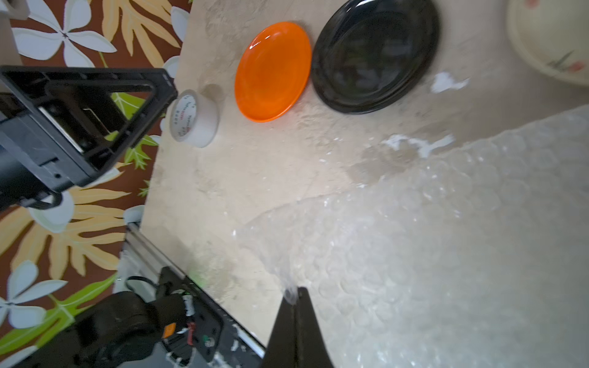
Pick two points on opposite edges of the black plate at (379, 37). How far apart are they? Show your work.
Real size ≈ 14.8 cm
Opposite edges: (312, 56), (433, 56)
Apparent size = 433 - 312 = 121 px
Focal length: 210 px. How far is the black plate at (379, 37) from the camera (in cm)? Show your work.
Depth = focal length * real size / apparent size = 210 * 14.8 / 121 = 25.7 cm
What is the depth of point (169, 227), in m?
0.462
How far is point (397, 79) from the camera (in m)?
0.237
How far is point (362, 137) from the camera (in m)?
0.264
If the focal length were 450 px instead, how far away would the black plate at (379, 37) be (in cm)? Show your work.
Depth = focal length * real size / apparent size = 450 * 14.8 / 121 = 55.0 cm
